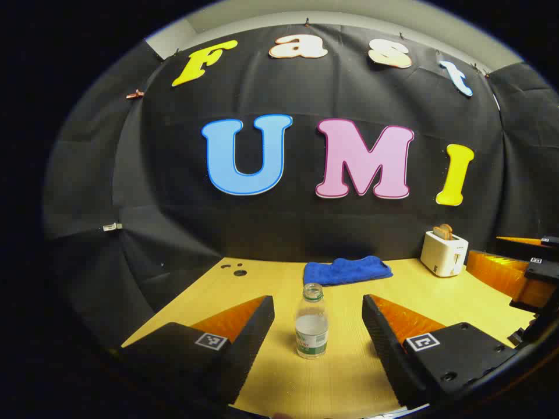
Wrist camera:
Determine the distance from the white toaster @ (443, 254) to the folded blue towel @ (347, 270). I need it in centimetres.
38.5 cm
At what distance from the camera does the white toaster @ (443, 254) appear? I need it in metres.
0.462 m
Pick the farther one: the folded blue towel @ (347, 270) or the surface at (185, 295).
the folded blue towel @ (347, 270)
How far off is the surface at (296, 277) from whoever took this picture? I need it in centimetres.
63.7 cm
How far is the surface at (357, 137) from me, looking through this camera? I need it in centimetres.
55.5 cm
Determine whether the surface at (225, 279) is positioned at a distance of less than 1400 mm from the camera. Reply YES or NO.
YES
